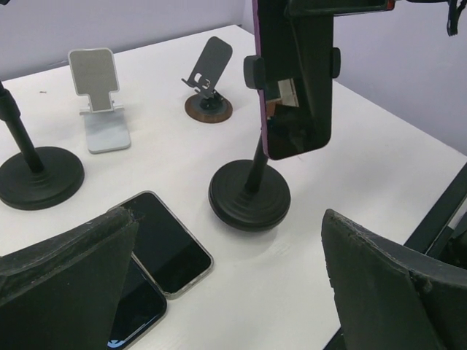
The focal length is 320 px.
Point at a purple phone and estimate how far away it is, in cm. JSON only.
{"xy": [292, 39], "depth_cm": 25.5}
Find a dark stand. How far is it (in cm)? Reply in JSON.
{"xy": [39, 176], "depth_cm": 43.5}
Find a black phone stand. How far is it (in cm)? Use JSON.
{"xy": [248, 189], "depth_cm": 43.2}
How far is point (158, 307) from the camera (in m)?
0.349
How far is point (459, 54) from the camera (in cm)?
60.7
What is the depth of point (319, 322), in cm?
37.2
